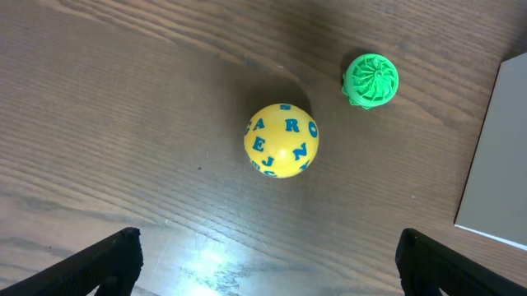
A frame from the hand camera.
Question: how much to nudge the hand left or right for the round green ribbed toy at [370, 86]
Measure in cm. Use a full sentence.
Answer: Measured left/right from the fingertips, the round green ribbed toy at [370, 86] sits 10.1 centimeters right.

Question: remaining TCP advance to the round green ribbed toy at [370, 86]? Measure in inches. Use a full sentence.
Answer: Ignoring sideways offset, the round green ribbed toy at [370, 86] is ahead of the fingertips along the tool axis by 7.3 inches.

